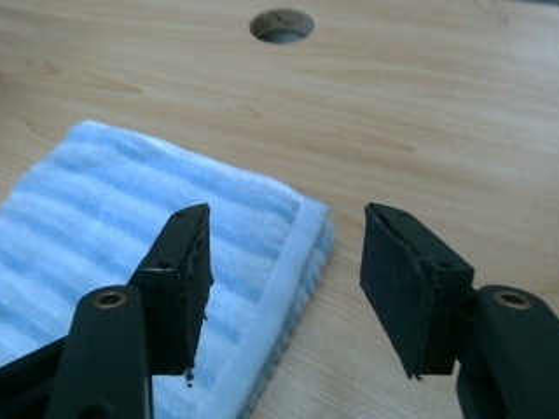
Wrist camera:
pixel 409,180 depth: 203 mm
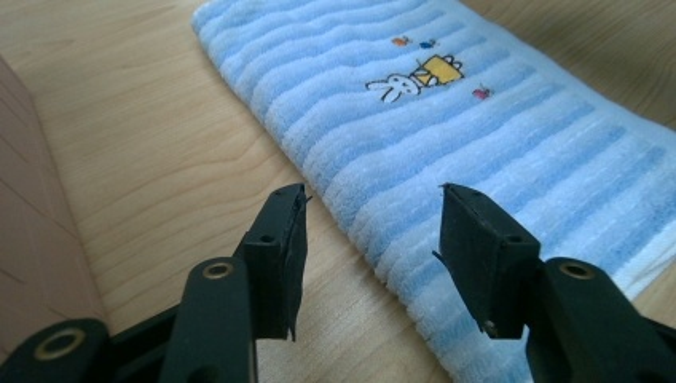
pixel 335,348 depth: 124 mm
